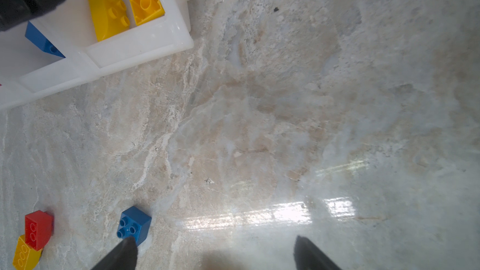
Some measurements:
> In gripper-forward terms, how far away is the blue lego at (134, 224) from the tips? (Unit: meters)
Estimated 0.09 m.
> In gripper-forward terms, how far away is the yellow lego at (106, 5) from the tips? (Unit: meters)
Estimated 0.16 m.
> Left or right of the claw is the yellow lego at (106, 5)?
For the yellow lego at (106, 5), it's left.
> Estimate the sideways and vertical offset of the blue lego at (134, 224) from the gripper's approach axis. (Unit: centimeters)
It's 10 cm to the left and 9 cm down in the gripper's frame.
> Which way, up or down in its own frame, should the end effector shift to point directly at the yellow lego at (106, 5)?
It's up in the gripper's frame.
